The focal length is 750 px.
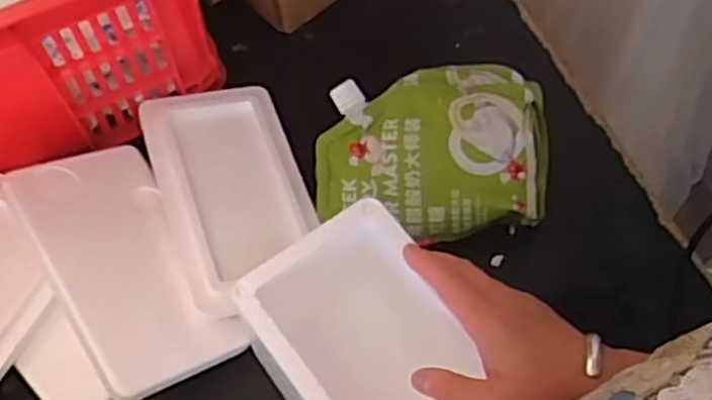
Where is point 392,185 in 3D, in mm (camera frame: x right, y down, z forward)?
(32, -13, 641)

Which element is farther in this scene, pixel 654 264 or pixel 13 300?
pixel 654 264

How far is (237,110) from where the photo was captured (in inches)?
27.41

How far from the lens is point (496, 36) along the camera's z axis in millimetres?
779

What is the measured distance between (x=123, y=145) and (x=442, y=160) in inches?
11.35

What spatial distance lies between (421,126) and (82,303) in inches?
12.09

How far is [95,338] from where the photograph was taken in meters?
0.56

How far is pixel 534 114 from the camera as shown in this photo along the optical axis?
2.073 feet

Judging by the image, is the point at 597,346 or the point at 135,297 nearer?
the point at 597,346

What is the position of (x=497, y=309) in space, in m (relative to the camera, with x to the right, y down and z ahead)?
(0.088, 0.068, 0.467)

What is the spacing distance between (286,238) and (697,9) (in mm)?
503

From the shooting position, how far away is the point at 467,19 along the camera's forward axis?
2.585 feet

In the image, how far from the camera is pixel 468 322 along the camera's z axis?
46.4 centimetres

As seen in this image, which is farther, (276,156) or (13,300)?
(276,156)

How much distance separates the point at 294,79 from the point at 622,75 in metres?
0.40

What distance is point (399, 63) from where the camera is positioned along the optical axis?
0.78 metres

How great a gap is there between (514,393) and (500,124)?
257 millimetres

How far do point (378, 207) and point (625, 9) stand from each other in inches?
18.15

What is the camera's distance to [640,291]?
645 millimetres

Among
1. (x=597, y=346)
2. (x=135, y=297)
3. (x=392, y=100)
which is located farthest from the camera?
(x=392, y=100)

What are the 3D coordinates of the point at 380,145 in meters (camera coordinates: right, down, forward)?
(0.021, -0.046, 0.641)

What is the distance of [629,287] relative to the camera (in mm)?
648

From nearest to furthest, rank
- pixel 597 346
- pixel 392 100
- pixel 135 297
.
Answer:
pixel 597 346 < pixel 135 297 < pixel 392 100
